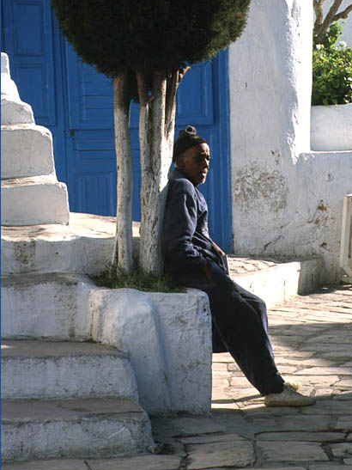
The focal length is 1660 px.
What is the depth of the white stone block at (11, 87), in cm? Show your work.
Opposite edges: (2, 73), (10, 100)
True size ≈ 20.5 cm
Size in pixels = sqrt((10 - 2)^2 + (100 - 73)^2) = 28 px
Distance from the camera = focal length * true size / size in pixels = 1660 * 20.5 / 28 = 1215.4 cm
